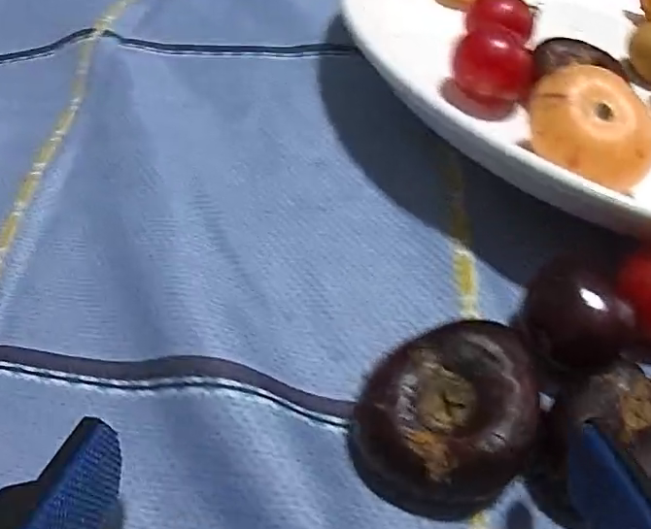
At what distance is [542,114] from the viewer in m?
0.17

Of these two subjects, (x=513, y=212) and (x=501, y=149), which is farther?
(x=513, y=212)

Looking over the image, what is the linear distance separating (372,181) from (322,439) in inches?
3.67

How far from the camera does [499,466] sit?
12.1 cm

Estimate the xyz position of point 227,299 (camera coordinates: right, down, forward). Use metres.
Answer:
(-0.027, 0.010, 0.165)

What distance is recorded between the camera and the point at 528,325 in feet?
0.49

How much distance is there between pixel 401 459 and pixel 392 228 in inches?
3.22

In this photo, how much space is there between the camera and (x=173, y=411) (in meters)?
0.14

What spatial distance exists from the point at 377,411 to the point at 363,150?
10.8 centimetres

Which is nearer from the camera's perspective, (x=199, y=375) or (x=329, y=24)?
(x=199, y=375)

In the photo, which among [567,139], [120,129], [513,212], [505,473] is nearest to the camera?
[505,473]

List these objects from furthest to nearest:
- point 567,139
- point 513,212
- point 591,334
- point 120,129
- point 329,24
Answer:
1. point 329,24
2. point 120,129
3. point 513,212
4. point 567,139
5. point 591,334

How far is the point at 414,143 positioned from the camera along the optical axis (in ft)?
0.70

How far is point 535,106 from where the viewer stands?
0.567 feet

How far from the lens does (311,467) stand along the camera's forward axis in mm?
136

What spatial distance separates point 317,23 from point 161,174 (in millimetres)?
119

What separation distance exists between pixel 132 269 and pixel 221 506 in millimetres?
77

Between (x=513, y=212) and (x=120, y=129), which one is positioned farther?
(x=120, y=129)

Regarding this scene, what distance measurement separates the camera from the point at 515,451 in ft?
0.40

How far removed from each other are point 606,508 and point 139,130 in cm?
19.2

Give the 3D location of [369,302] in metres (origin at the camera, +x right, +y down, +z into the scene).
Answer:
(0.013, 0.011, 0.169)

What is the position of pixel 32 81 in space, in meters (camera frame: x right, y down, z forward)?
(-0.136, -0.085, 0.245)

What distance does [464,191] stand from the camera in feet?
0.64
